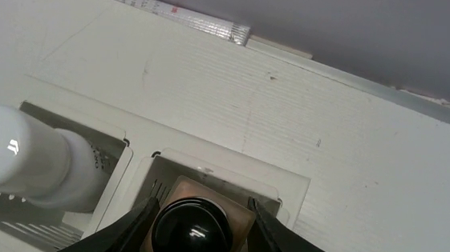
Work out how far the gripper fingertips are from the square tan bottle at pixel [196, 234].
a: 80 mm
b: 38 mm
b
